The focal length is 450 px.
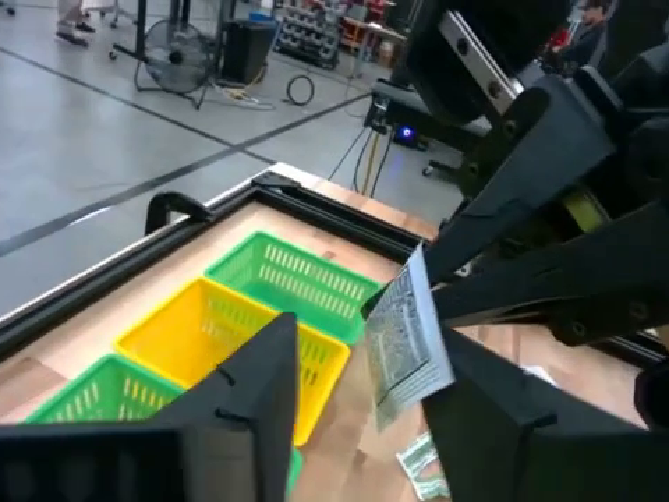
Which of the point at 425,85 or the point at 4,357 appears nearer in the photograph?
the point at 425,85

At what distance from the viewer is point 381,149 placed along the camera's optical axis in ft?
4.218

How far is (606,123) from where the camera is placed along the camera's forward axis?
132 millimetres

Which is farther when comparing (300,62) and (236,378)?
(300,62)

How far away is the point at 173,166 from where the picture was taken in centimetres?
260.4

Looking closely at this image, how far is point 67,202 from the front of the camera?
2025mm

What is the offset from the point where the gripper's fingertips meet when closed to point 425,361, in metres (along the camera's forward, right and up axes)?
(-0.021, 0.011, -0.002)

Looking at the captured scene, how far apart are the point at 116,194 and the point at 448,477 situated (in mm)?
2404

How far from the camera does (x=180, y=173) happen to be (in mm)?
2558

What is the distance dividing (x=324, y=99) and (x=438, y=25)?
4695 millimetres

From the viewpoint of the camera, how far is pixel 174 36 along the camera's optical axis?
3.520 meters

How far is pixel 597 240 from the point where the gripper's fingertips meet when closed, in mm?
67

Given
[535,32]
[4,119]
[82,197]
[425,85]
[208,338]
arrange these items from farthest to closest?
[4,119] → [82,197] → [208,338] → [425,85] → [535,32]

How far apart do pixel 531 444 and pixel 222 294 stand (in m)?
0.363

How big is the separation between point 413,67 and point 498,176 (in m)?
0.076

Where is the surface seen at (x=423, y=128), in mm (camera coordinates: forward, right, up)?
(979, 189, 262)

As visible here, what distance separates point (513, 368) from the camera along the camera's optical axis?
0.254 feet

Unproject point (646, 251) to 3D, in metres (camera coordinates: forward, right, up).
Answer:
(0.115, 0.078, 0.000)

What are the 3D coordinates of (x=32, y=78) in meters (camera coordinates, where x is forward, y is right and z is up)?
(3.136, -2.156, 1.229)

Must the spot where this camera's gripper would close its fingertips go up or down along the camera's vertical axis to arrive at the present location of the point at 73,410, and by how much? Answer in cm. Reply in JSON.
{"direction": "down", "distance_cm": 8.1}

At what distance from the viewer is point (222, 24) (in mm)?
3654

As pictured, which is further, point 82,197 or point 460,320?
point 82,197

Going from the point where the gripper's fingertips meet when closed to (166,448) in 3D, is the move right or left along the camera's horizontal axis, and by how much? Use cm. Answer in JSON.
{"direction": "left", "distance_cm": 2.0}

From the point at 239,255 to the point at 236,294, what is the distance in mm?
80

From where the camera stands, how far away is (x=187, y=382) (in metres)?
0.367

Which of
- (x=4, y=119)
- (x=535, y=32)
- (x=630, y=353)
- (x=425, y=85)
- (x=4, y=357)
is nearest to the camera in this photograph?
(x=535, y=32)
